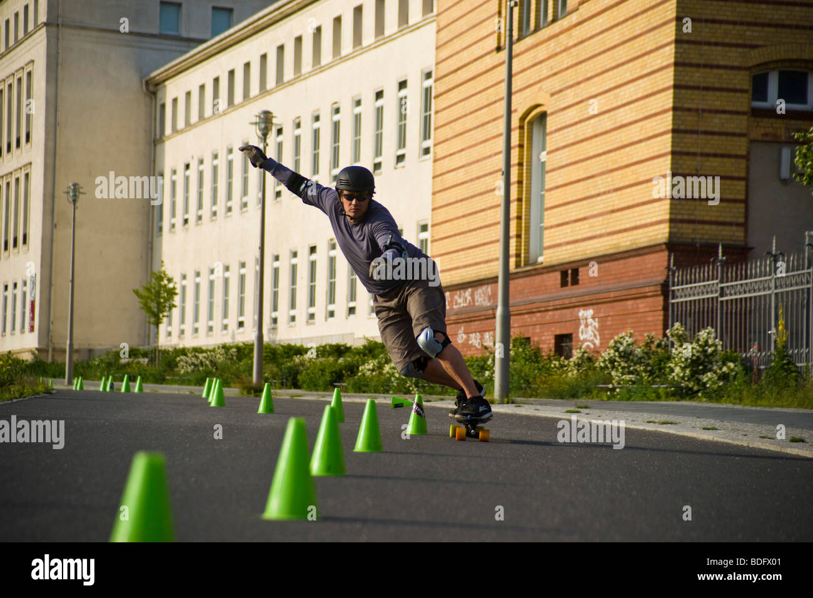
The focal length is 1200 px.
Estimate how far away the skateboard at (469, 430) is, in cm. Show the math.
Opposite edges: (449, 429), (489, 431)
True span: about 34.7 cm
Apparent span = sqrt((489 - 449)^2 + (431 - 429)^2) = 40 px
Distance = focal length * true span / apparent span = 1200 * 34.7 / 40 = 1041.0 cm
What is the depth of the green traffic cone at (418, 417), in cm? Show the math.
Opposite edges: (417, 394), (419, 434)
True span: about 38.2 cm
Apparent span = sqrt((419 - 417)^2 + (434 - 394)^2) = 40 px
Distance = focal length * true span / apparent span = 1200 * 38.2 / 40 = 1146.0 cm
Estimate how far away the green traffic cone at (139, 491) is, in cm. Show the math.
Opposite edges: (141, 451), (141, 542)
True span: about 35.7 cm
Apparent span = 542 - 451 = 91 px
Distance = focal length * true span / apparent span = 1200 * 35.7 / 91 = 470.8 cm
